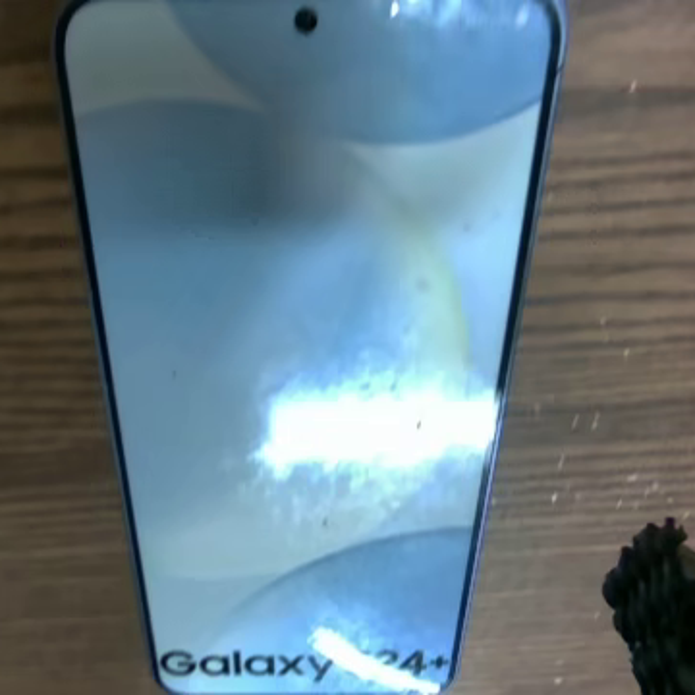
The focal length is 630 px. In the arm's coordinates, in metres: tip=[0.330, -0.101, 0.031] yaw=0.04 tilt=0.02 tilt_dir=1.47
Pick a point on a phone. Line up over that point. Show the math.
Phone: pixel (307, 136)
Going straight down, the gripper lands at: (273, 460)
Gap right in the picture ≈ 0.004 m
Gap up in the picture ≈ 0.060 m
Picture right, in the arm's axes = (cos(yaw), sin(yaw)) = (cos(0.04), sin(0.04)) = (0.999, 0.040)
Picture up, in the arm's axes = (-sin(yaw), cos(yaw)) = (-0.040, 0.999)
Move = gap right × picture right + gap up × picture up = 0.004 × (0.999, 0.040) + 0.060 × (-0.040, 0.999) = (0.002, 0.060) m
Goal = tip + move = (0.330, -0.101) + (0.002, 0.060) = (0.332, -0.041) m
Length of the move = √(0.002² + 0.060²) = 0.060 m
Lined up already (within 0.02 m)? 0.060 ≥ 0.02, so no
